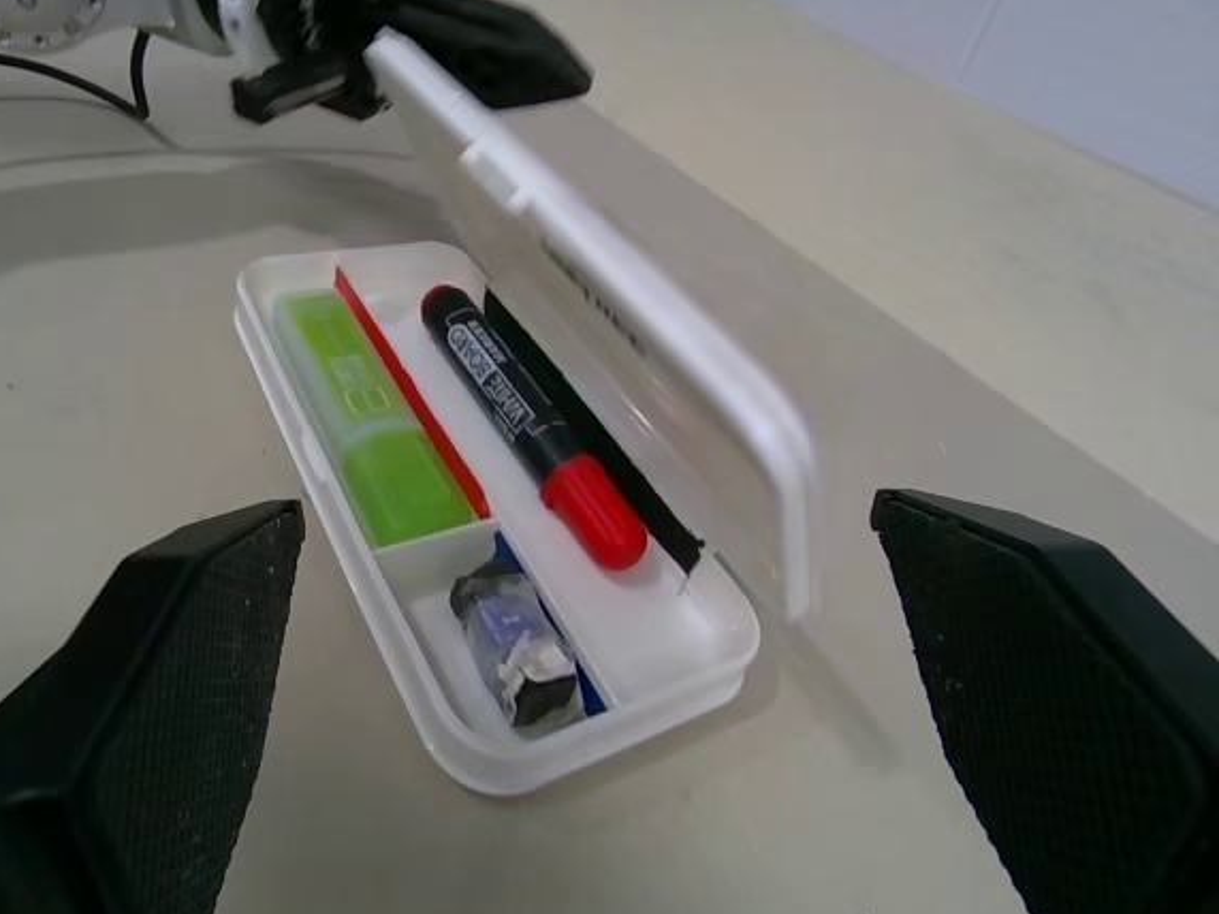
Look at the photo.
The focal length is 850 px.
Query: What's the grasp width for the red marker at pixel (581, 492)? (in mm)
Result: 18
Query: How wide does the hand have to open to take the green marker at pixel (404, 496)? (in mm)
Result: 29
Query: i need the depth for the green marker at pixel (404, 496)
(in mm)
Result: 242
